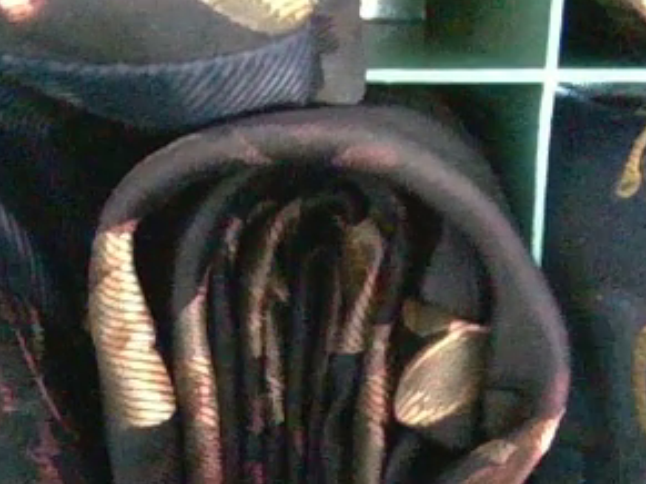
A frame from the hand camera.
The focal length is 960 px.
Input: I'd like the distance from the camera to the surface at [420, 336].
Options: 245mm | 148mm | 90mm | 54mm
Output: 90mm
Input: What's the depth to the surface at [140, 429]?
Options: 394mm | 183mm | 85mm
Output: 85mm
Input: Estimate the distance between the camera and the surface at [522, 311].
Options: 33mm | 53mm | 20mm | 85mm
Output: 85mm
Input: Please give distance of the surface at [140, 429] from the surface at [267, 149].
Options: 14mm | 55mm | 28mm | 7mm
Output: 28mm
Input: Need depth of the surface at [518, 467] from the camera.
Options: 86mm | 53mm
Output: 86mm
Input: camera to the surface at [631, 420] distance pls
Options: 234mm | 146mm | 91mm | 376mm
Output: 91mm
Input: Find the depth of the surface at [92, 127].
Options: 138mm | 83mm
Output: 83mm
